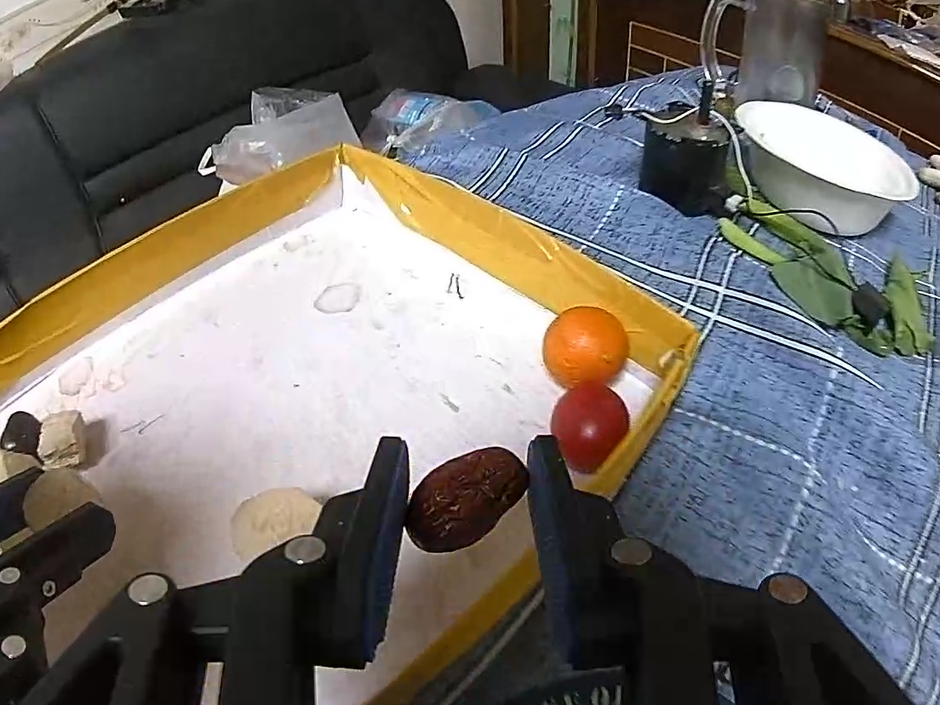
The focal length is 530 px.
Poking the white bowl at (x=793, y=180) so it moves away from the image's vertical centre line: left or right side?
[A] right [B] left
[B] left
Would an on-camera flash light the smaller red round fruit at (x=590, y=419) less strongly than the dark red date?
[A] yes [B] no
[A] yes
Someone directly behind the camera, looking where it looks, wants to face the white bowl at (x=793, y=180). Should they turn right or left?
[A] right [B] left
[A] right
